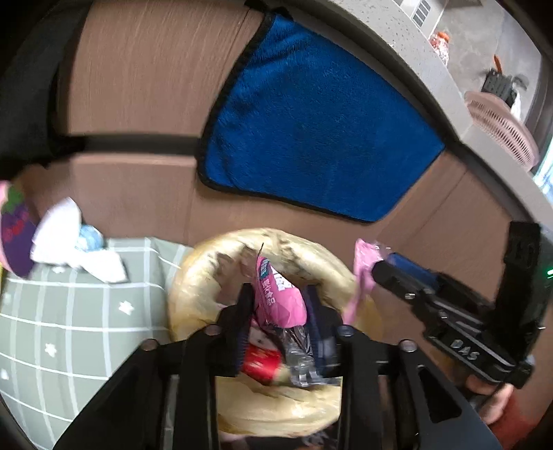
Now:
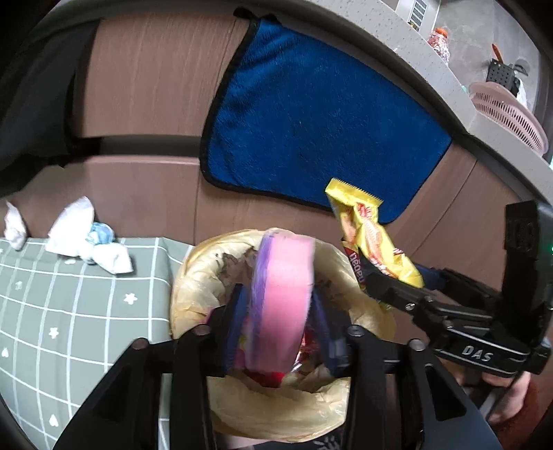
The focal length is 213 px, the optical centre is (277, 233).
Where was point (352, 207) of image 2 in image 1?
moved
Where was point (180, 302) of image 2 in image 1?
[179, 310]
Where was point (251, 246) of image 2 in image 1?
[245, 245]
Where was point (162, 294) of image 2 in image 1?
[158, 301]
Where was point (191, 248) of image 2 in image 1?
[183, 249]
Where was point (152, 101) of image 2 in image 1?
[147, 96]
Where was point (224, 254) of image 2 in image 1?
[218, 255]
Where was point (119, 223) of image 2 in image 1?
[106, 223]
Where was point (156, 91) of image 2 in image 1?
[152, 86]
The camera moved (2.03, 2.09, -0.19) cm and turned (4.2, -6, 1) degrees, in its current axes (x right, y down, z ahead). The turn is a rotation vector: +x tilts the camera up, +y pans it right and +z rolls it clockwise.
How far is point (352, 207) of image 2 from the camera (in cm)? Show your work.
In image 1: it moved, so can't triangulate
Depth by eye ≈ 16.9 cm
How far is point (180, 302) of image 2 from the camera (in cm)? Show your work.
In image 1: (179, 310)
Lens distortion: too large to triangulate
Depth by eye ≈ 17.2 cm
